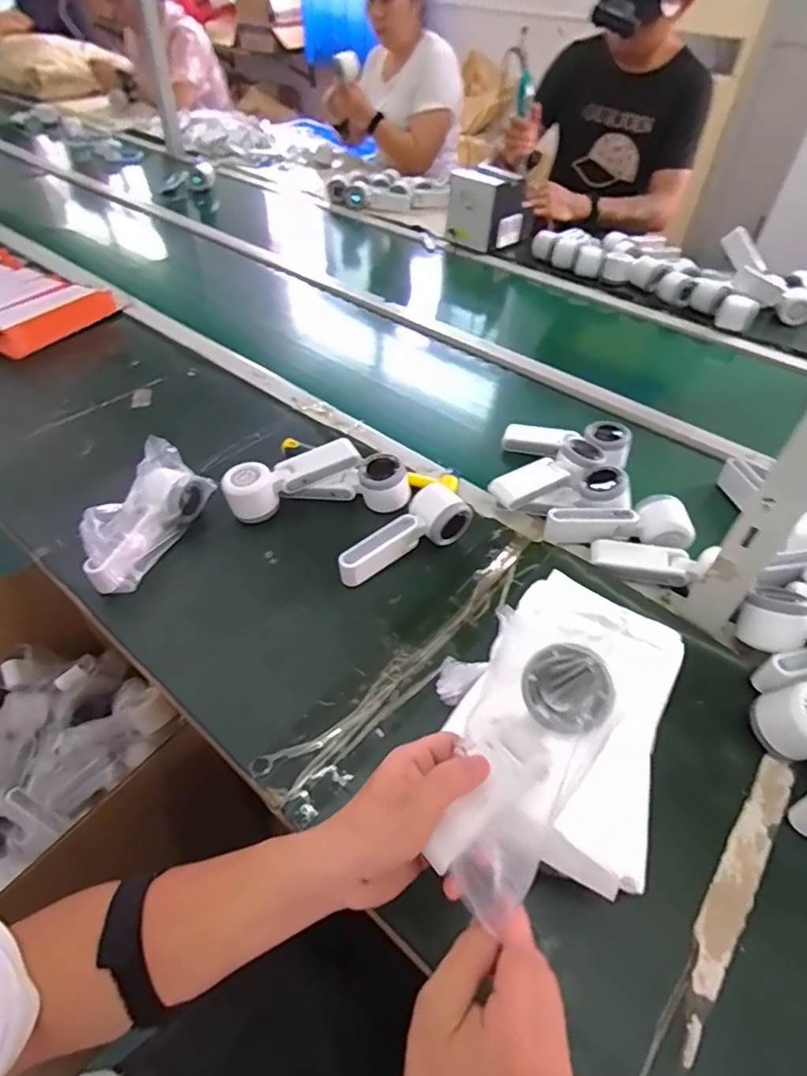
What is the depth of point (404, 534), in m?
0.621
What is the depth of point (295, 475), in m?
0.683
